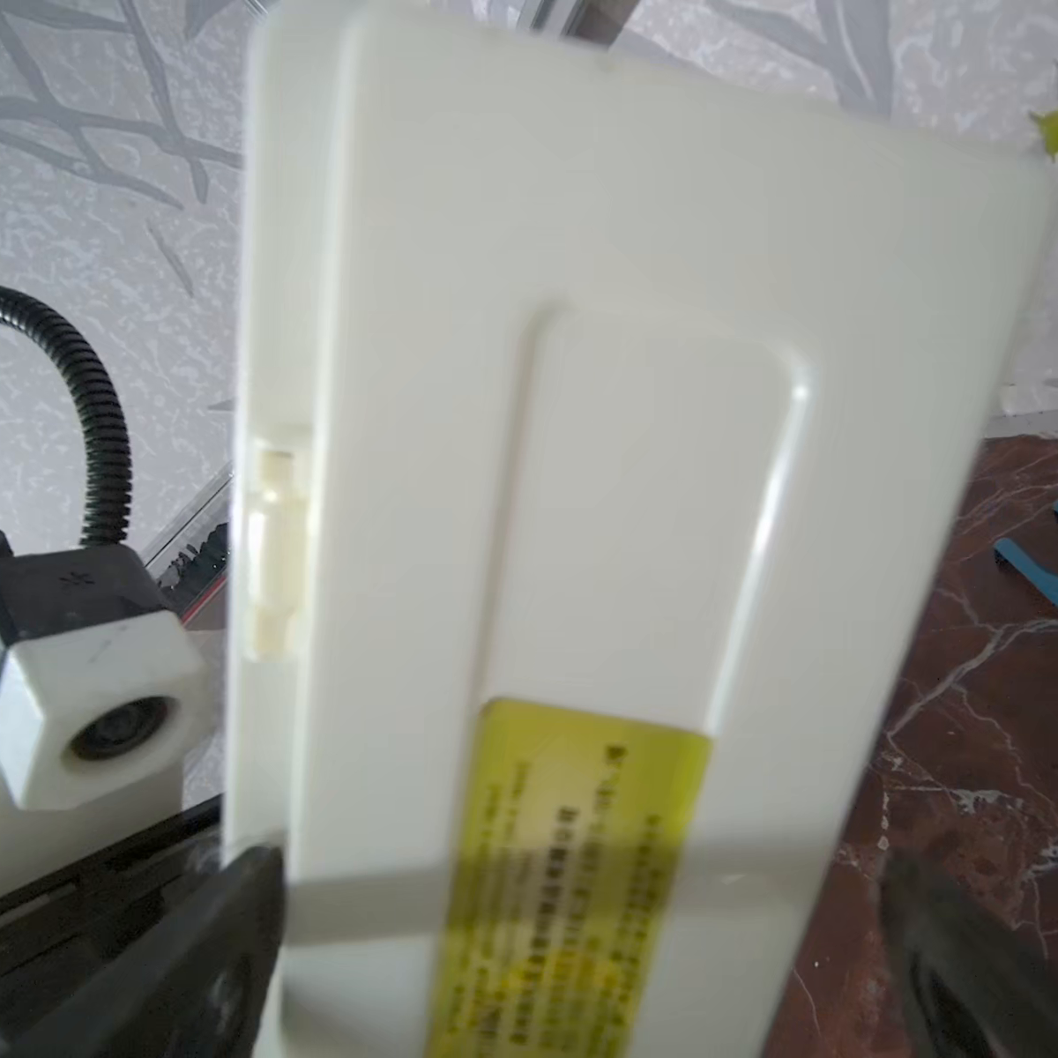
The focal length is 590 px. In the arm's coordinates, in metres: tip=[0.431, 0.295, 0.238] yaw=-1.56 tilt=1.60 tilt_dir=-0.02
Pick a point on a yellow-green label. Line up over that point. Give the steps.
Yellow-green label: pixel (584, 784)
Going straight down, the gripper lands at: (577, 871)
Offset right in the image ~ 0.017 m
Offset up in the image ~ -0.006 m (measured in the arm's xy plane; from this camera angle, the point appears above the landing spot)
Image right, in the arm's axes = (cos(yaw), sin(yaw)) = (cos(-1.56), sin(-1.56)) = (0.011, -1.000)
Image up, in the arm's axes = (-sin(yaw), cos(yaw)) = (1.000, 0.011)
Move = offset right * image right + offset up * image up = 0.017 * (0.011, -1.000) + (-0.006) * (1.000, 0.011) = (-0.006, -0.017) m
Target = tip + move = (0.431, 0.295) + (-0.006, -0.017) = (0.425, 0.278) m
Distance to move = sqrt((-0.006)**2 + (-0.017)**2) = 0.018 m
Lined up before the move (within 0.02 m)? 0.018 < 0.02, so yes
